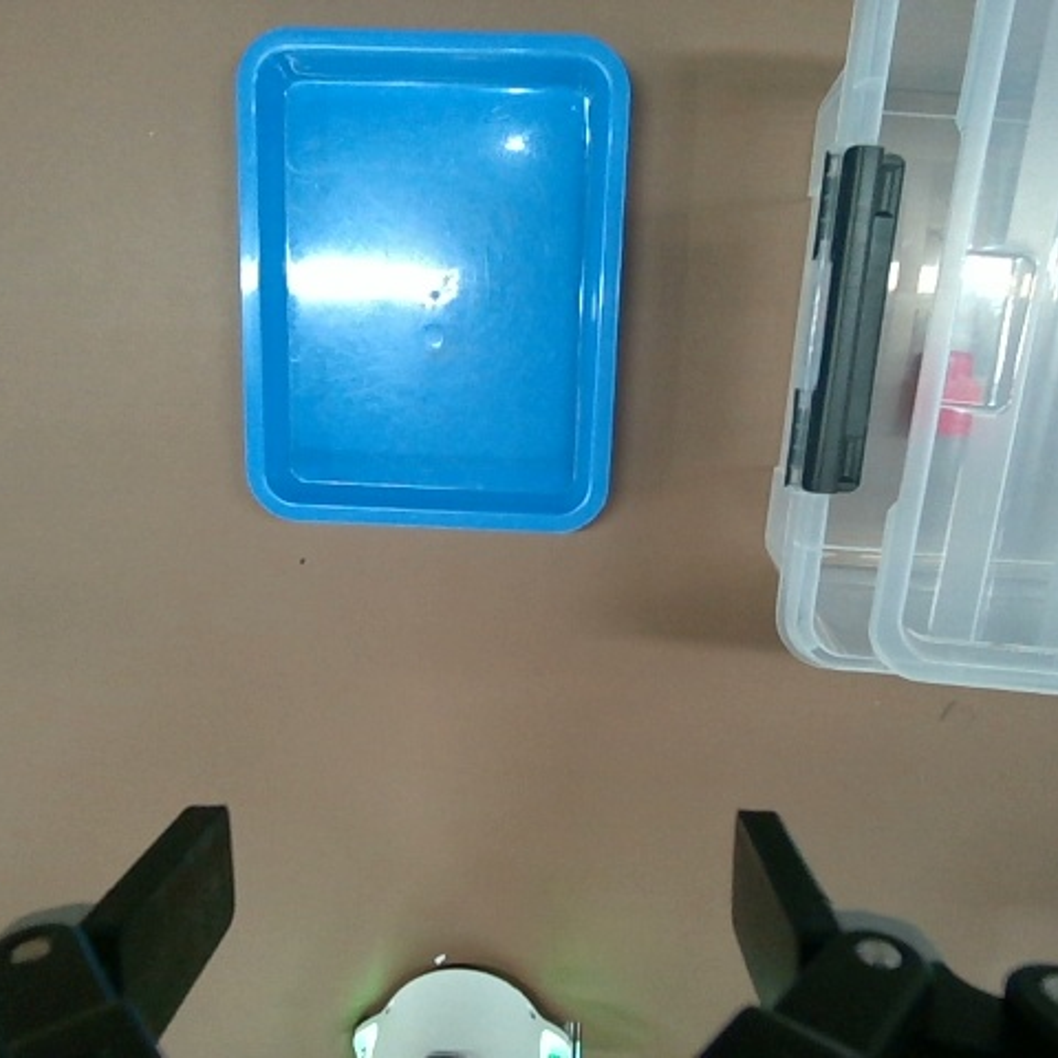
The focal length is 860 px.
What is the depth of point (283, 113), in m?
0.593
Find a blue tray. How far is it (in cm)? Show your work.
Position in the image: (433, 177)
Endpoints: (240, 275), (617, 284)
Size in pixels = √((617 - 240)² + (284 - 275)²) = 377 px
Real size ≈ 26.4 cm
Distance = focal length · real size / size in pixels = 860 · 26.4 / 377 = 60.2 cm
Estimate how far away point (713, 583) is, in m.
0.658
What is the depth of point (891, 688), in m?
0.671
